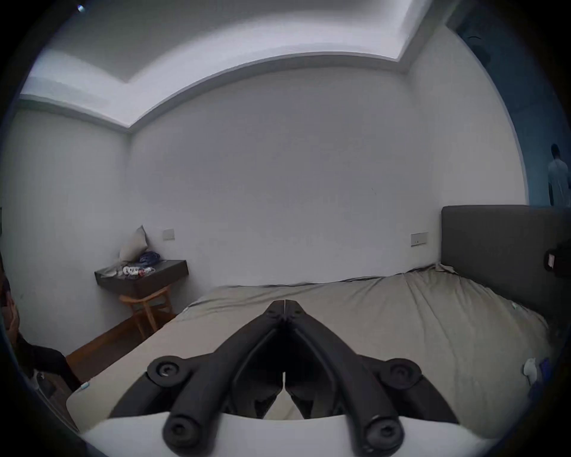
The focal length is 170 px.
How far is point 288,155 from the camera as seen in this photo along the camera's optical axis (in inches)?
45.46

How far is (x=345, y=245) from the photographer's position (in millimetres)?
1166

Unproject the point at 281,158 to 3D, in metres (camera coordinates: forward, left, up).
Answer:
(1.162, 0.028, 0.509)

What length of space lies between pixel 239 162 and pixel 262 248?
2.212ft

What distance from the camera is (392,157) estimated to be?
3.466ft

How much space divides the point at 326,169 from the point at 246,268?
94.6cm

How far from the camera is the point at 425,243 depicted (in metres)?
1.075

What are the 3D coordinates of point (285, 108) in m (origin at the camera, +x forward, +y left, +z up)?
(1.116, 0.002, 0.944)

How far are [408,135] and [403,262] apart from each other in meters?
1.035

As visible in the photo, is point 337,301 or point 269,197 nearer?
point 337,301

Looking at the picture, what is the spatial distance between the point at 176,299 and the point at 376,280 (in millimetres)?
1864

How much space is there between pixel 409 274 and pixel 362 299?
1.709 feet

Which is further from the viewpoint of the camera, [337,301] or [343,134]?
[343,134]

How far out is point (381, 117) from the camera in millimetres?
1027

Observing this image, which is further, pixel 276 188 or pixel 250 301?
pixel 276 188

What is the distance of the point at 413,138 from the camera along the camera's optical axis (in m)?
1.005

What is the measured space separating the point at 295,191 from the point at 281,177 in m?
0.148

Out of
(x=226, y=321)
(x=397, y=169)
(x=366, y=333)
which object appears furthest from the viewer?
(x=397, y=169)

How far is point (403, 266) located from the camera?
1.117m

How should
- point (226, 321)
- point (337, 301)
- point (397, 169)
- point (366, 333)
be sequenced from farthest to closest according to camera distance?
point (397, 169) → point (337, 301) → point (226, 321) → point (366, 333)

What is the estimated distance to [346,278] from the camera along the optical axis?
46.60 inches

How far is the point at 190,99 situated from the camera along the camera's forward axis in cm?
119.3

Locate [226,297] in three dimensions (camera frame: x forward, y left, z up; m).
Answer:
(1.106, 0.426, -0.493)
